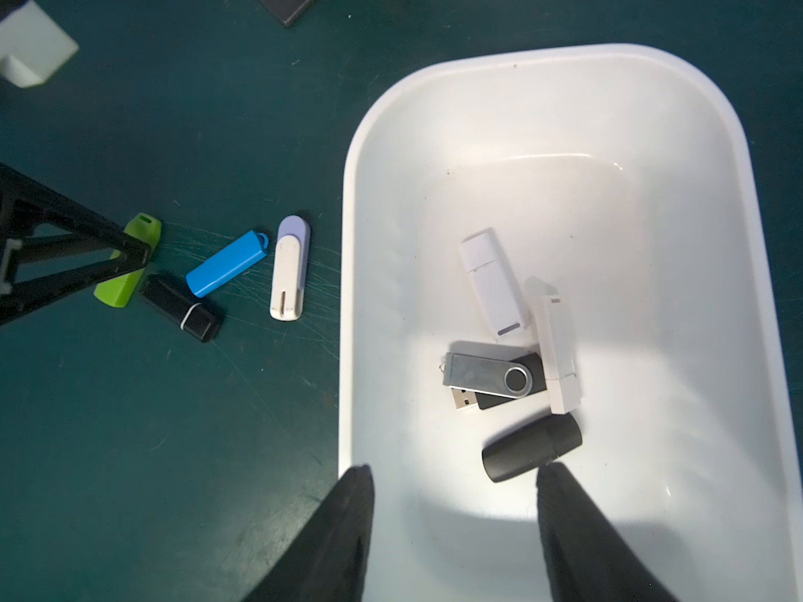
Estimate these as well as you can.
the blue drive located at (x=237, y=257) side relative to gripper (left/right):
left
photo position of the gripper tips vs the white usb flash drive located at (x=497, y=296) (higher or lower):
lower
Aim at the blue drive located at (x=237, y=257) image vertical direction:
up
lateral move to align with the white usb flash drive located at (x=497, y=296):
right by 29 millimetres
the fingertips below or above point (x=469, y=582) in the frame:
above
